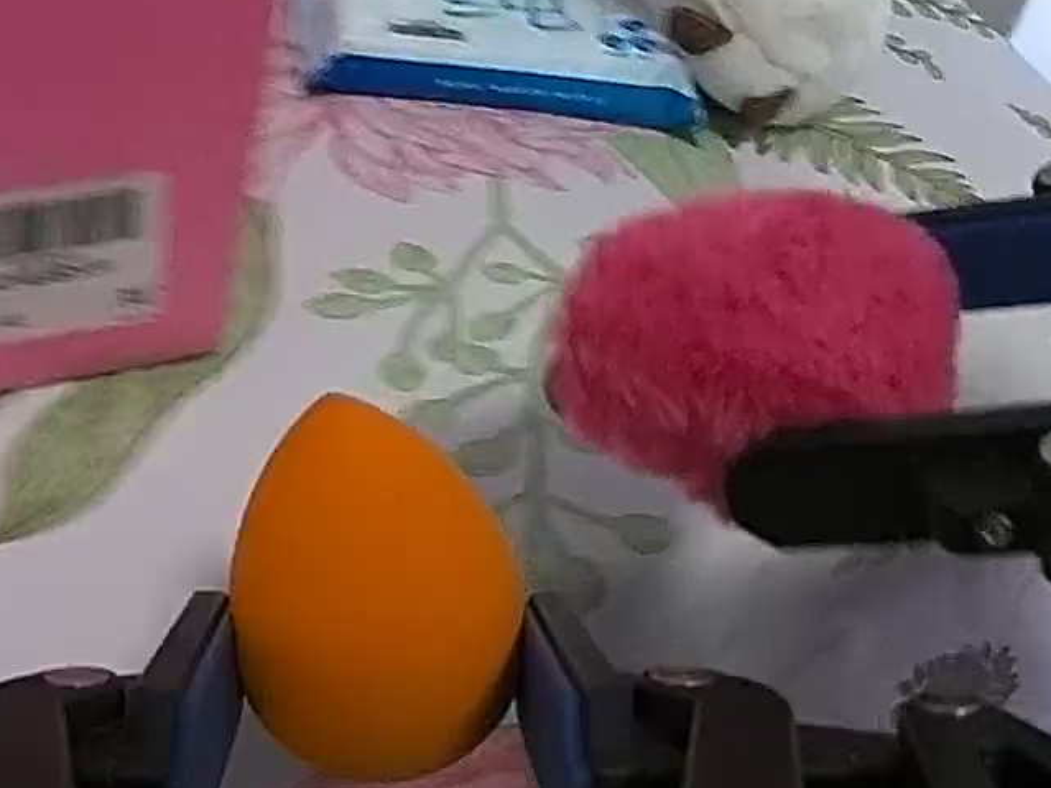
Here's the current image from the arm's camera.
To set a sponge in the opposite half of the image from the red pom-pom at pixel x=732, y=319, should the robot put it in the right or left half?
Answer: left
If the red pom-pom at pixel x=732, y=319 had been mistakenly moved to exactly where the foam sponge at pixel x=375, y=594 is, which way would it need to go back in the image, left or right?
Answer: right
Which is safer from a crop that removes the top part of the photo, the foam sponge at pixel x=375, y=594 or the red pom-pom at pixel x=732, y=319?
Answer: the foam sponge
